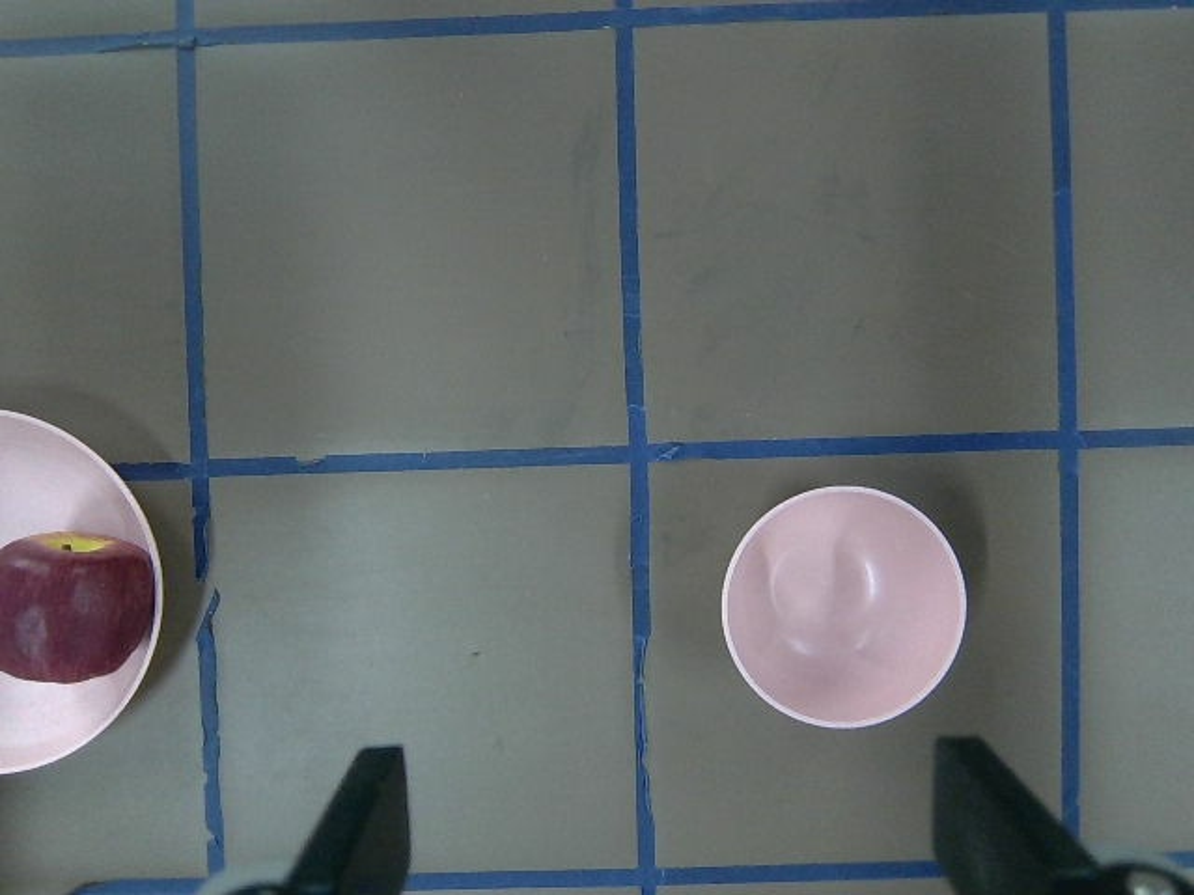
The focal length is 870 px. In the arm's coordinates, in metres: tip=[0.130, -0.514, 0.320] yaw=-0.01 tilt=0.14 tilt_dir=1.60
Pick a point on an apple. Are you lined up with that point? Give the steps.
Apple: at (77, 592)
Spot straight below the gripper: (632, 575)
Gap right in the image: about -0.263 m
Gap up in the image: about 0.005 m
Image right, in the arm's axes = (cos(yaw), sin(yaw)) = (cos(-0.01), sin(-0.01)) = (1.000, -0.010)
Image up, in the arm's axes = (-sin(yaw), cos(yaw)) = (0.010, 1.000)
Move = gap right * image right + gap up * image up = -0.263 * (1.000, -0.010) + 0.005 * (0.010, 1.000) = (-0.263, 0.008) m
New position = tip + move = (0.130, -0.514) + (-0.263, 0.008) = (-0.133, -0.506) m
Distance to move = sqrt((-0.263)^2 + 0.008^2) = 0.263 m
Lined up (within 0.02 m)? 0.263 >= 0.02, so no
